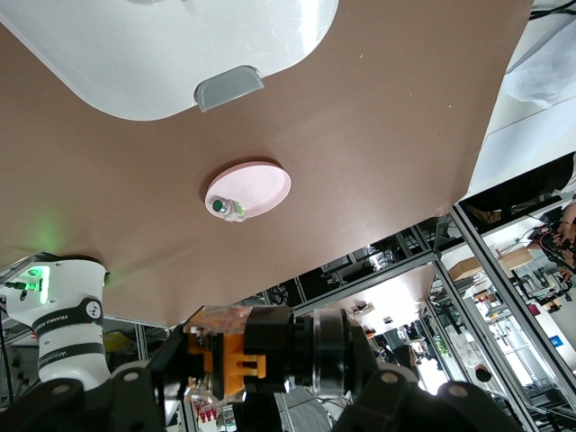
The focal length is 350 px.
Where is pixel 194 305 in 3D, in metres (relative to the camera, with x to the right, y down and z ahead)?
(-0.345, 0.308, 1.251)

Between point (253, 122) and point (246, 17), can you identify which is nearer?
point (246, 17)

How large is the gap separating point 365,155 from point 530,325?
75.7cm

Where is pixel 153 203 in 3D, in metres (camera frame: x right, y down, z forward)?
(-0.268, -0.031, 0.678)

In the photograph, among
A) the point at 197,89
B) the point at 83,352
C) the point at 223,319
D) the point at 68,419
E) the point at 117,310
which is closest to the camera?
the point at 68,419

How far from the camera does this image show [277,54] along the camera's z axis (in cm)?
30.8

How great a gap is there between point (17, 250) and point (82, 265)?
0.392 ft

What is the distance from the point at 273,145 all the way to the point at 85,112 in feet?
0.993

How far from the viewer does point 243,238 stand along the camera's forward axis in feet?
3.046

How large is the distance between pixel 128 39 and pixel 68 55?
45mm

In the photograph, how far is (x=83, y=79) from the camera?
273 millimetres

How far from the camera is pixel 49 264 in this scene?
712 millimetres

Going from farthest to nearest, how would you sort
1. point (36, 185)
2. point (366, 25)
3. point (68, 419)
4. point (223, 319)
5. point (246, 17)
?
point (36, 185) > point (366, 25) > point (246, 17) > point (223, 319) > point (68, 419)

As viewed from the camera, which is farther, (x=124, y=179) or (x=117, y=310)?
(x=117, y=310)

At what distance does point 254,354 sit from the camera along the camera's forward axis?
5.17 inches

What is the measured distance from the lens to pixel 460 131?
0.820 m

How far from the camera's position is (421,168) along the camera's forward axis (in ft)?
2.999

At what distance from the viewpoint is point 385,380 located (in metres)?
0.110

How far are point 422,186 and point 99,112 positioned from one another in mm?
845

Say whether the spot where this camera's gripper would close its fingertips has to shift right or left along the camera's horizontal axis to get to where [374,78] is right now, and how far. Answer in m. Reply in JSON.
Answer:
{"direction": "right", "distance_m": 0.152}

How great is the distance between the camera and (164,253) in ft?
2.813

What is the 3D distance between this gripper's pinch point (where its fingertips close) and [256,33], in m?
0.246

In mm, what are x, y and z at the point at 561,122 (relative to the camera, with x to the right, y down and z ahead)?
(753, -271, 964)

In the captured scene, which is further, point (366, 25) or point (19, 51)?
point (366, 25)

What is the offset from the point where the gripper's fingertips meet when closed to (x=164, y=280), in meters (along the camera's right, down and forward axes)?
(-0.347, 0.108, 0.818)

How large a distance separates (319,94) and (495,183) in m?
0.915

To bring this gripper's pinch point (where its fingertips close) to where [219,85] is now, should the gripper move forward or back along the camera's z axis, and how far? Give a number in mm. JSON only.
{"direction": "forward", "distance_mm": 149}
